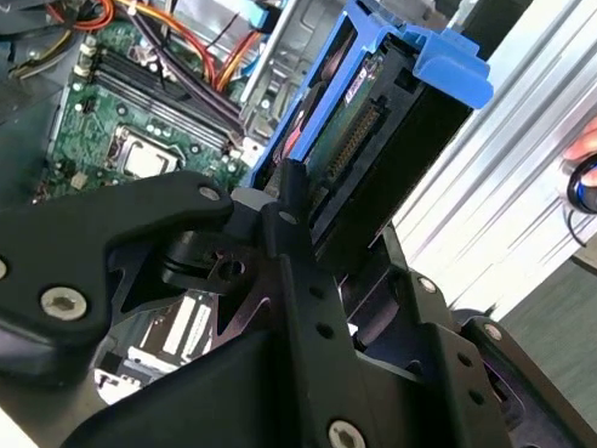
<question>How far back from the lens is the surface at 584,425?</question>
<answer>99 mm</answer>
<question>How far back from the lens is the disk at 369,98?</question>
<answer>132 mm</answer>
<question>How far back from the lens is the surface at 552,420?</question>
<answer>98 mm</answer>
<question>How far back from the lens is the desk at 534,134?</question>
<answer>447 mm</answer>
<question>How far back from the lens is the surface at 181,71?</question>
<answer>361 mm</answer>
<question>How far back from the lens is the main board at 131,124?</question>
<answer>450 mm</answer>
